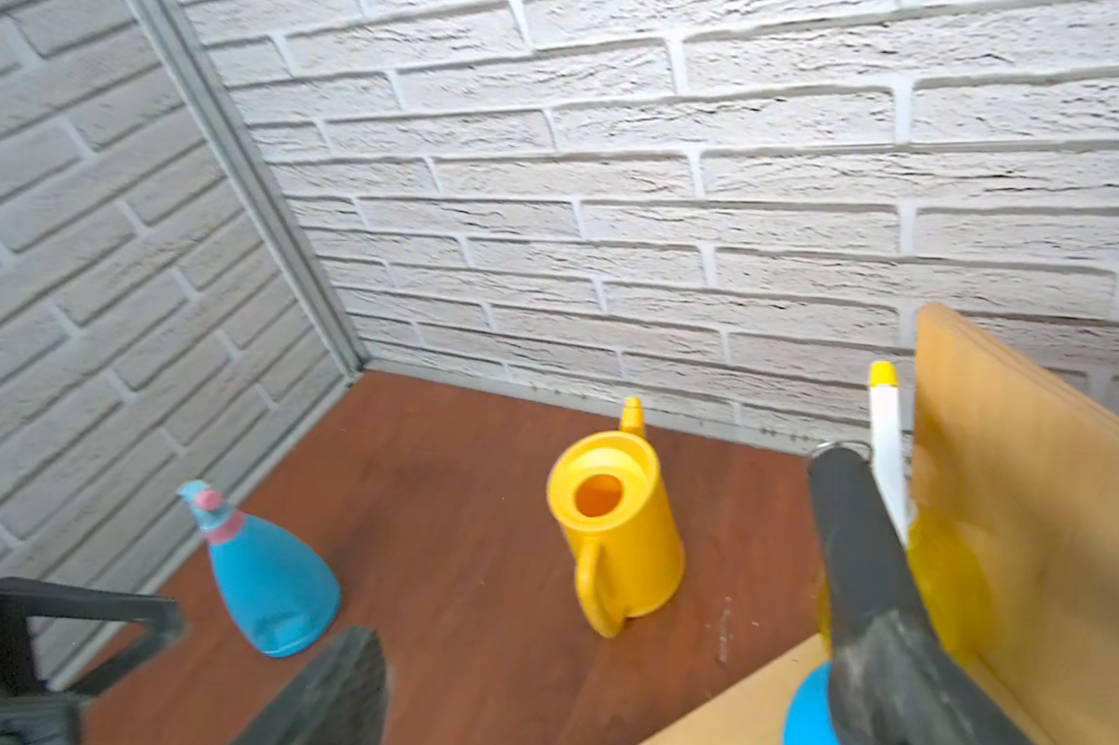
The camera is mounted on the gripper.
Would the left arm have the shorter reach to the blue bottle seen at (280, 592), if arms stood at the photo's left and right edges?
Yes
Is the blue bottle seen at (280, 592) closer to the image's right edge than to its left edge?
No
